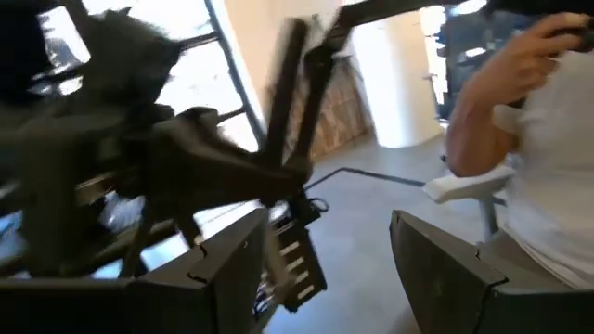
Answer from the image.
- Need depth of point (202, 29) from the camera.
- 3173mm.
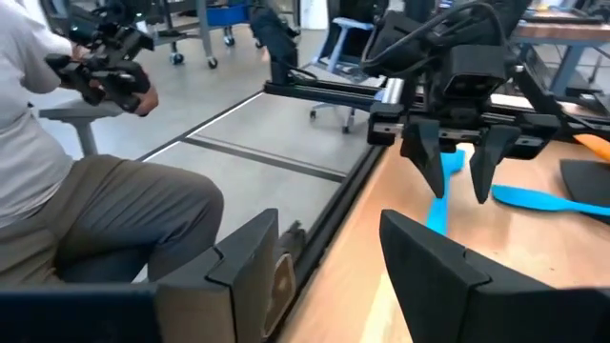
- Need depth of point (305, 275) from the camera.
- 254mm.
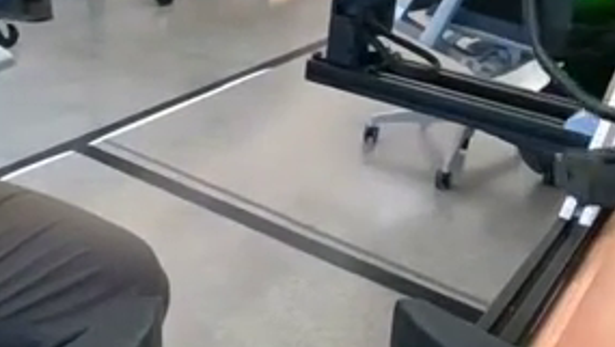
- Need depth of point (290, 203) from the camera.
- 2110mm.
